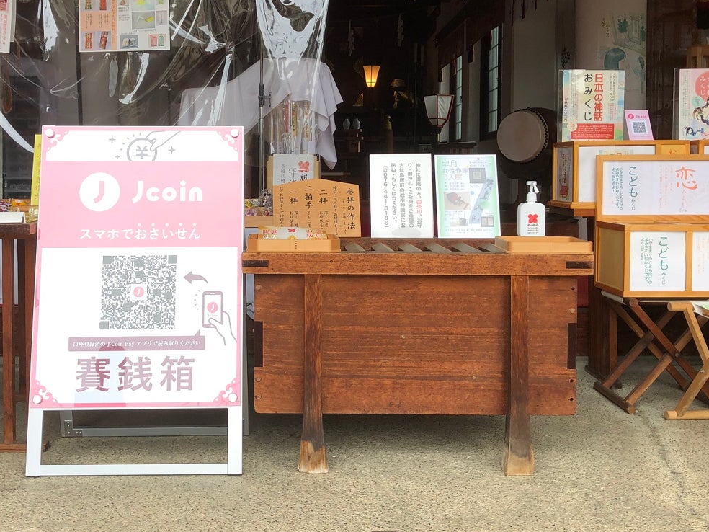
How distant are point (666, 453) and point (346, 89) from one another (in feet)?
41.2

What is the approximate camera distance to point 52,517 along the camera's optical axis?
9.09 feet

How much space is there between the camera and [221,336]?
3.14 meters

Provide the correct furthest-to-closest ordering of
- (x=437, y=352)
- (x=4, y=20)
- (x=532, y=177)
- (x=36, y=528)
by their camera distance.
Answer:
(x=532, y=177)
(x=4, y=20)
(x=437, y=352)
(x=36, y=528)

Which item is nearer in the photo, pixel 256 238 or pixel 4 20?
pixel 256 238

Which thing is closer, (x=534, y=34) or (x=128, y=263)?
(x=128, y=263)

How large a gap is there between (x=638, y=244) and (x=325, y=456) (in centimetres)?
188

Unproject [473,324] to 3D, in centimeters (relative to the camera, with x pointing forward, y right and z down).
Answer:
(327, 44, 22)

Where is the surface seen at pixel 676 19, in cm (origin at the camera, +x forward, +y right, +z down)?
(793, 292, -224)

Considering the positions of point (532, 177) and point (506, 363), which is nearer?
point (506, 363)

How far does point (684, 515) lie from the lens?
116 inches

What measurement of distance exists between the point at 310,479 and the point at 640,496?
3.78 feet

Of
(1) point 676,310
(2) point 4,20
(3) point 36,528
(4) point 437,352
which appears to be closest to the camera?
(3) point 36,528

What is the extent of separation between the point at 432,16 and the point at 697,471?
1216 centimetres

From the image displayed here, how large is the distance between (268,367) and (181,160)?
0.85m

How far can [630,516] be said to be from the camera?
9.58ft

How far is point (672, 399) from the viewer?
14.3 feet

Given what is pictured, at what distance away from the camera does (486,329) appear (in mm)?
3274

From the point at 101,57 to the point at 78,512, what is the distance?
342cm

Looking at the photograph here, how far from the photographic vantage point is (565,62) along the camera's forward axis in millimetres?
9660

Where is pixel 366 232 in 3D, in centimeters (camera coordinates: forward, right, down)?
(601, 8, -23)

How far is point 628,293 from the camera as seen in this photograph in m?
4.17

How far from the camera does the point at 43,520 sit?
2.75 meters
